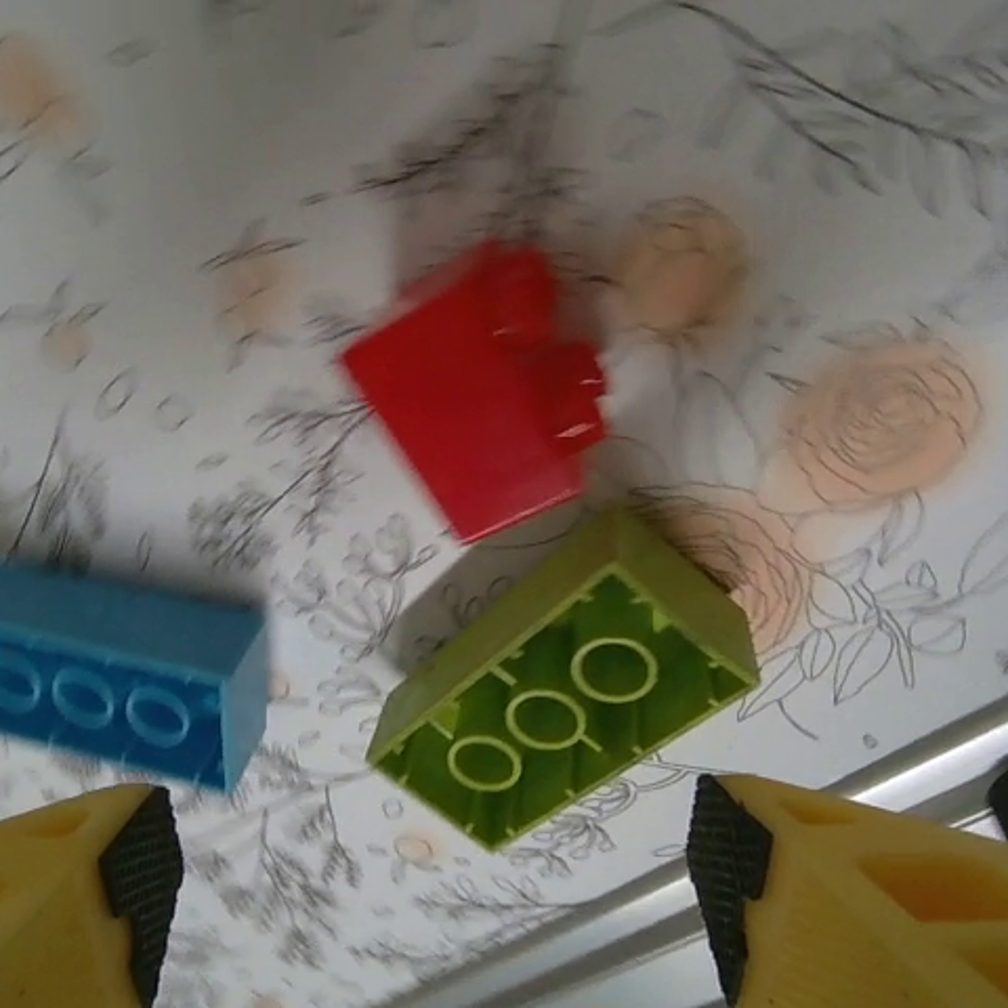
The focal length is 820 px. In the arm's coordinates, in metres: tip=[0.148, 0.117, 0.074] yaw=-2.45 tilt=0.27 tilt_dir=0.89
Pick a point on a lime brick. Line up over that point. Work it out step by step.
Lime brick: pixel (565, 683)
Where the gripper would land: (520, 539)
Gap right in the image: about 0.011 m
Gap up in the image: about -0.015 m
Image right, in the arm's axes = (cos(yaw), sin(yaw)) = (cos(-2.45), sin(-2.45)) = (-0.770, -0.638)
Image up, in the arm's axes = (-sin(yaw), cos(yaw)) = (0.638, -0.770)
Move = gap right * image right + gap up * image up = 0.011 * (-0.770, -0.638) + (-0.015) * (0.638, -0.770) = (-0.018, 0.005) m
Goal = tip + move = (0.148, 0.117) + (-0.018, 0.005) = (0.130, 0.122) m
Length of the move = sqrt((-0.018)^2 + 0.005^2) = 0.019 m
Lined up before moving (within 0.02 m)? 0.019 < 0.02, so yes
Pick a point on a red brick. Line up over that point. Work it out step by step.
Red brick: pixel (481, 410)
Where the gripper would land: (520, 539)
Gap right in the image: about -0.001 m
Gap up in the image: about 0.038 m
Image right, in the arm's axes = (cos(yaw), sin(yaw)) = (cos(-2.45), sin(-2.45)) = (-0.770, -0.638)
Image up, in the arm's axes = (-sin(yaw), cos(yaw)) = (0.638, -0.770)
Move = gap right * image right + gap up * image up = -0.001 * (-0.770, -0.638) + 0.038 * (0.638, -0.770) = (0.025, -0.029) m
Goal = tip + move = (0.148, 0.117) + (0.025, -0.029) = (0.173, 0.088) m
Length of the move = sqrt(0.025^2 + (-0.029)^2) = 0.038 m
Lined up before moving (within 0.02 m)? 0.038 >= 0.02, so no
